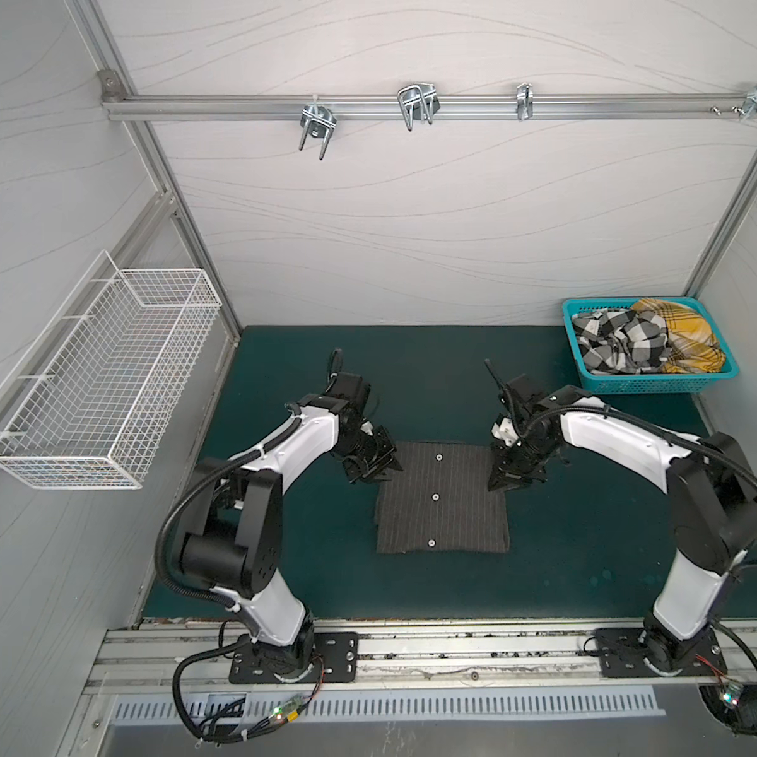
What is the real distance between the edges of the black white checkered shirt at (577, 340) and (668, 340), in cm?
19.8
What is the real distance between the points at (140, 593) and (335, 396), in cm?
54.8
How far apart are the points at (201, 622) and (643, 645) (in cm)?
74.5
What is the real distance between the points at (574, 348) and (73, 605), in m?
1.03
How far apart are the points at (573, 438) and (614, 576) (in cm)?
35.8
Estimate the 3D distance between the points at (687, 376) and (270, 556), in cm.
95.0
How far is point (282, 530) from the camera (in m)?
0.51
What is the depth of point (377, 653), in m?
0.76
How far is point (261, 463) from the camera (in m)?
0.51
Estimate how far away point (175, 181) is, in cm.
94.6
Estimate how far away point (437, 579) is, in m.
0.85
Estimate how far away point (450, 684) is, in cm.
73.3
